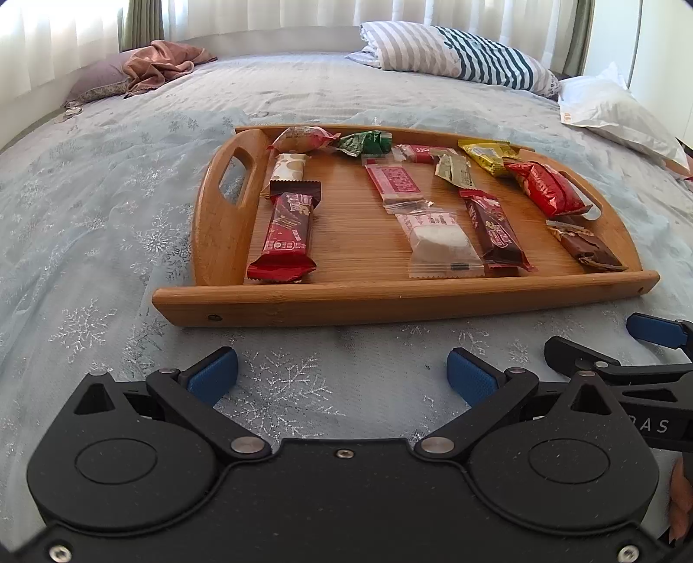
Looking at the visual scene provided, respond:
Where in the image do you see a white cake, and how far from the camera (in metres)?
(441, 242), 0.186 metres

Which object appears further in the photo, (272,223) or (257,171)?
(257,171)

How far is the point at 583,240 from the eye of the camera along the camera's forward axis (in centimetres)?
21.7

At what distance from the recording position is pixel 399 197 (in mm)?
241

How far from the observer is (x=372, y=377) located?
14.6cm

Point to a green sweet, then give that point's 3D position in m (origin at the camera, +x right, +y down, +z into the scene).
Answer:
[368, 143], at (0.022, -0.124, 0.293)

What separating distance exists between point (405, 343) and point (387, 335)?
0.01m

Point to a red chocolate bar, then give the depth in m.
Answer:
(285, 234), 0.186 m

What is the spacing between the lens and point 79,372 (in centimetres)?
12.5

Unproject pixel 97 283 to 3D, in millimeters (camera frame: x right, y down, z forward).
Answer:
(-167, 7, 171)

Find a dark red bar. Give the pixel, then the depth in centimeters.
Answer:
(496,231), 20.5 centimeters

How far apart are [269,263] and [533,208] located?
24.6 cm

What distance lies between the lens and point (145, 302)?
0.476ft

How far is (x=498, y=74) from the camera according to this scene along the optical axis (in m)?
1.03

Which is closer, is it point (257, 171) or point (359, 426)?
point (359, 426)

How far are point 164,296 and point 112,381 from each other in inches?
2.86

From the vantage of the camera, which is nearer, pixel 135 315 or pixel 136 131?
pixel 135 315

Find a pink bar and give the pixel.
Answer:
(394, 182)

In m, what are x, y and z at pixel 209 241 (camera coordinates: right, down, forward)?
(-0.076, -0.018, 0.170)

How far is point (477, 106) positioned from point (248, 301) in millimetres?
746

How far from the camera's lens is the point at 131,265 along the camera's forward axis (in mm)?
185

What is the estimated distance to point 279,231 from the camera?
7.38 inches

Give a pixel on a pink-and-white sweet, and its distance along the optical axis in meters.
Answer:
(302,137), 0.290 meters
